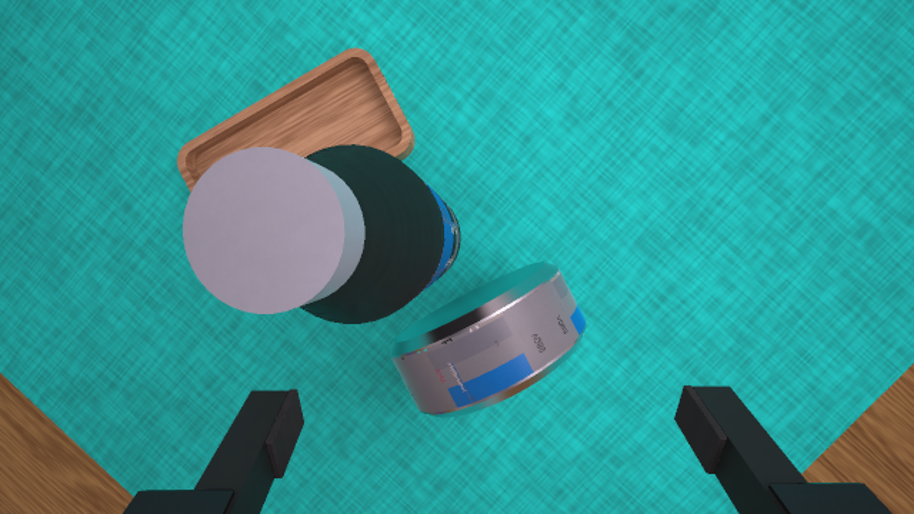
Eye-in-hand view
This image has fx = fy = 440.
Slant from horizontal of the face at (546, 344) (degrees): 30
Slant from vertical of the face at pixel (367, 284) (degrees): 22
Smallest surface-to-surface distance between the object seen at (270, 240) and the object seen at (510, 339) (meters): 0.014
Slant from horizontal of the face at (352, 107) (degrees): 0
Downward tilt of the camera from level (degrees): 86
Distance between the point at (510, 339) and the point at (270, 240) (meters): 0.101
